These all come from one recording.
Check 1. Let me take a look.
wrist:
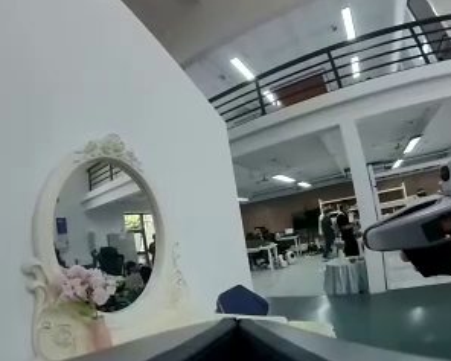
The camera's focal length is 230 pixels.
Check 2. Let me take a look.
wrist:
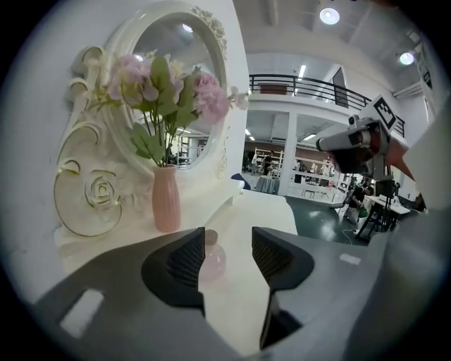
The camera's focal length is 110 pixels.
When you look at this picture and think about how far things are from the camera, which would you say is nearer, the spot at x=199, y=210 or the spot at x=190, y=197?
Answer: The spot at x=199, y=210.
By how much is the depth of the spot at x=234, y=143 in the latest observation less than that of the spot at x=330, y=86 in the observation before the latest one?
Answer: 97.9 in.
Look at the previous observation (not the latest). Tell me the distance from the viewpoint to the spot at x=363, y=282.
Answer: About 101.2 in.
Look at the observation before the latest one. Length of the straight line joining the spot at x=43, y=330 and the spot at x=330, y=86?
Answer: About 156.6 in.
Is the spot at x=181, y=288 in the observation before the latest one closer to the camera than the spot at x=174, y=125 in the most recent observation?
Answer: No.
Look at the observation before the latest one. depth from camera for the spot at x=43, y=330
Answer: About 18.5 in.
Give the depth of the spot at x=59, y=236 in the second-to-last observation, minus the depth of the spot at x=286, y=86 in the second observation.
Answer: -66.1 in.
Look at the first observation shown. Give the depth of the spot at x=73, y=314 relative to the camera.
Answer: About 21.6 in.
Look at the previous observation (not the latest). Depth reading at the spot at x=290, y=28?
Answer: About 158.3 in.
